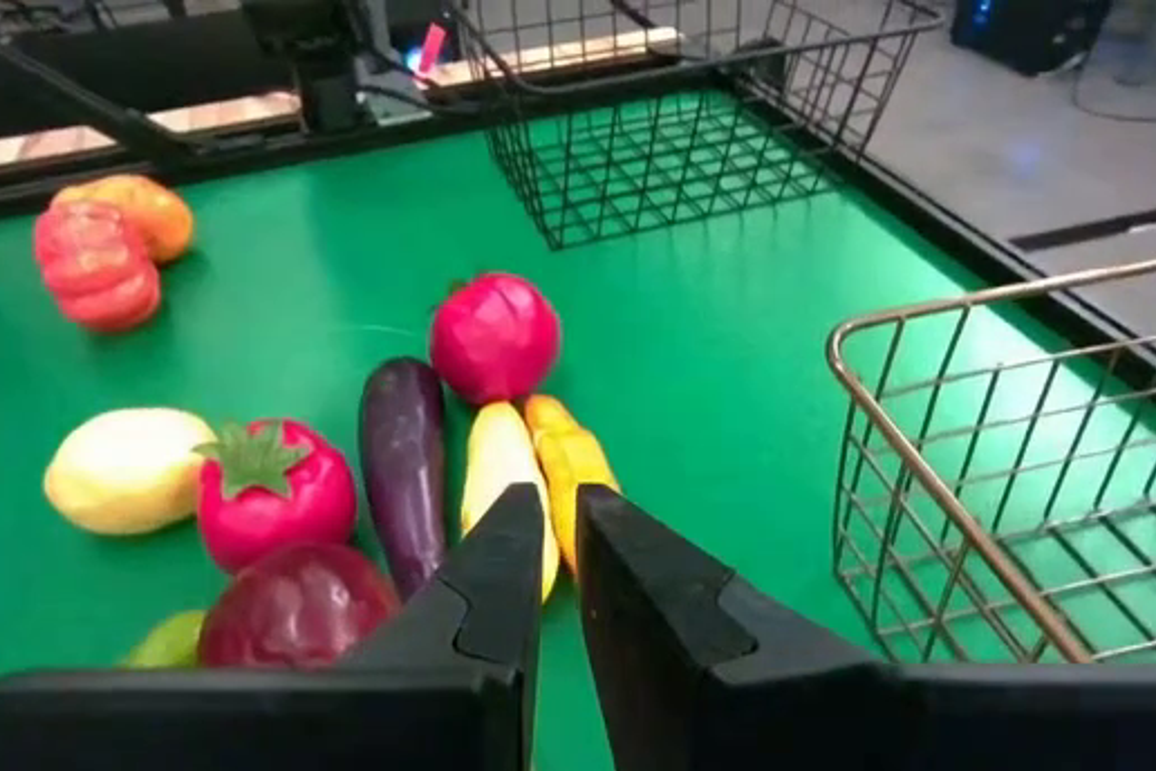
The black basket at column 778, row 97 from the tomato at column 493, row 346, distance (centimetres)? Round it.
44 cm
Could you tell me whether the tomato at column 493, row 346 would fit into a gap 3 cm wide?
No
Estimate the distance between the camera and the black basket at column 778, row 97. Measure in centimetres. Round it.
64 cm
